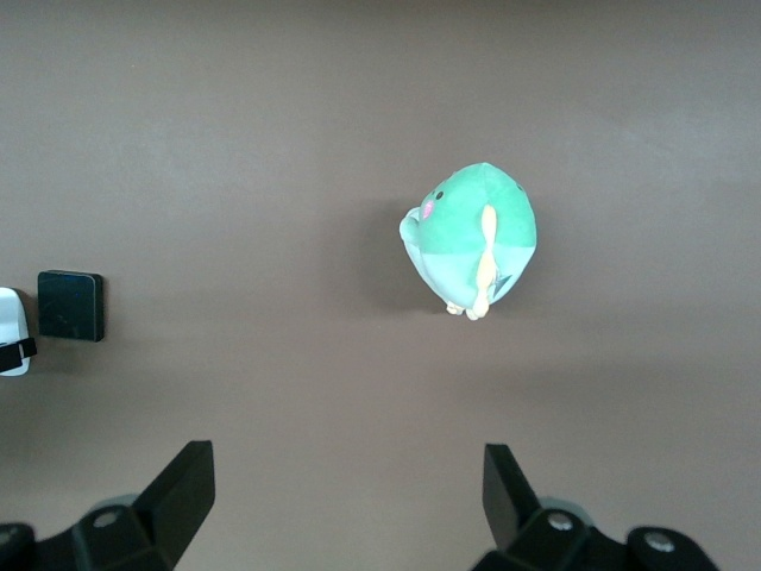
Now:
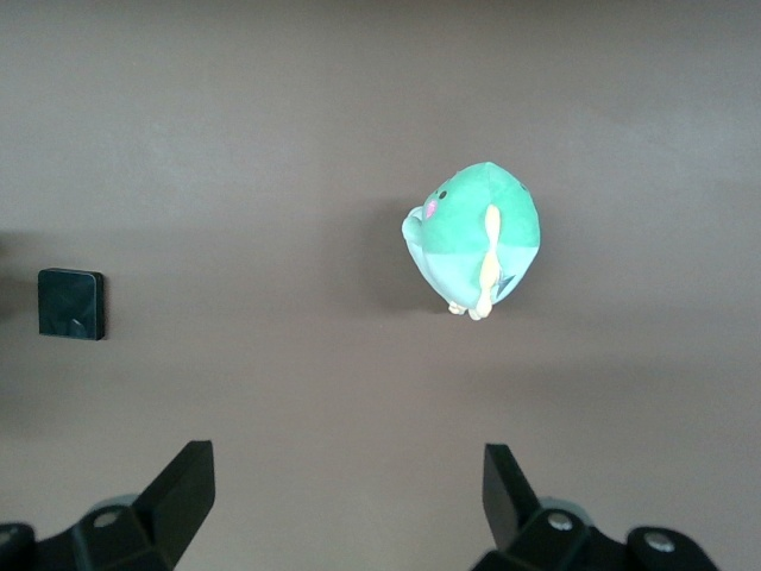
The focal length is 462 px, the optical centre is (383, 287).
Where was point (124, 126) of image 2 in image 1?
[122, 128]
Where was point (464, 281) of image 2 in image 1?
[461, 281]
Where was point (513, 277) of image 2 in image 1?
[509, 277]
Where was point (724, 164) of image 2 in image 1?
[721, 164]
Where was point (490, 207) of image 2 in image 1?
[486, 208]
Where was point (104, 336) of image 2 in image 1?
[103, 337]
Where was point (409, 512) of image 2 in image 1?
[408, 512]
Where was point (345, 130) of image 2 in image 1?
[342, 131]
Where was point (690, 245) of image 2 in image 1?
[687, 245]
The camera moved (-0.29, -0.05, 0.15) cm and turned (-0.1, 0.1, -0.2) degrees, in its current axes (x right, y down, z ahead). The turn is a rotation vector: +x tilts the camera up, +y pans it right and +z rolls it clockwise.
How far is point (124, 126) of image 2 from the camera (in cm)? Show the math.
In image 1: (122, 128)
Lens distortion: small
With the camera's turn undone = (122, 128) rotated by (0.1, -0.1, 0.2) degrees = (121, 126)
Shift in x = 121 − 124 = -3 px, too small to triangulate
Estimated depth ≈ 53.7 cm
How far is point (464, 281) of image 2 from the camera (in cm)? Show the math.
In image 1: (461, 281)
Lens distortion: small
With the camera's turn undone = (461, 281) rotated by (0.1, -0.1, 0.2) degrees = (460, 280)
Shift in x = 460 − 464 = -4 px, too small to triangulate
Estimated depth ≈ 40.2 cm
